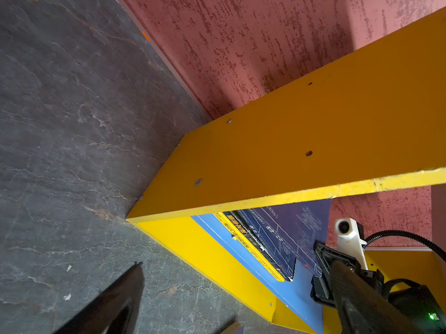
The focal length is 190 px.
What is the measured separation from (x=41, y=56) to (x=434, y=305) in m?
0.614

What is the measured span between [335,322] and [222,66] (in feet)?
2.076

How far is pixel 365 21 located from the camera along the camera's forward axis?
290 millimetres

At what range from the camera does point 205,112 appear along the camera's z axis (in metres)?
0.508

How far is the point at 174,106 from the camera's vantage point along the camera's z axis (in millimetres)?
414

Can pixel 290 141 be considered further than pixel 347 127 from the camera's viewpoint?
Yes

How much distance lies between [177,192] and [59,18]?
0.935ft

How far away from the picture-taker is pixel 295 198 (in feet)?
0.452

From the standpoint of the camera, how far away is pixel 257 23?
0.345m

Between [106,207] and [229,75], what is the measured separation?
0.343 metres

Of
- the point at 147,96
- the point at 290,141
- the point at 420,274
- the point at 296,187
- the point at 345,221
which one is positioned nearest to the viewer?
the point at 296,187

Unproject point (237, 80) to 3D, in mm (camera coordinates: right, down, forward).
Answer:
(34, -188, 434)

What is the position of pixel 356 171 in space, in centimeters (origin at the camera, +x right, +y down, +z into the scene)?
(8.7, 0.3, 11.5)

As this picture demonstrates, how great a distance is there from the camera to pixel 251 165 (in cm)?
19.1

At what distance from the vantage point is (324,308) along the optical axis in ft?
1.551

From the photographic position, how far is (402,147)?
10.6 centimetres

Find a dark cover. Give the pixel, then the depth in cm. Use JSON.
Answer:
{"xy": [252, 236], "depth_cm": 23.8}

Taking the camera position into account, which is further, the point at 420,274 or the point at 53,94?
the point at 420,274
